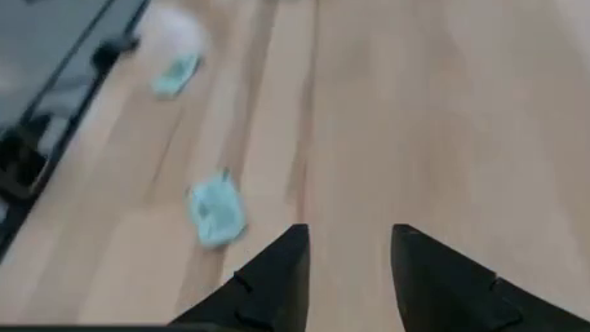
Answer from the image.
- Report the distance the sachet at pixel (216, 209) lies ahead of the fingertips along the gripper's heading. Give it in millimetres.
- About 153 mm.
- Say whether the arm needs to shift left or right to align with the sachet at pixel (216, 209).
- Left.
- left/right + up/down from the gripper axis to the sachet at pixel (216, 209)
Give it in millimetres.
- Left: 71 mm and down: 67 mm.
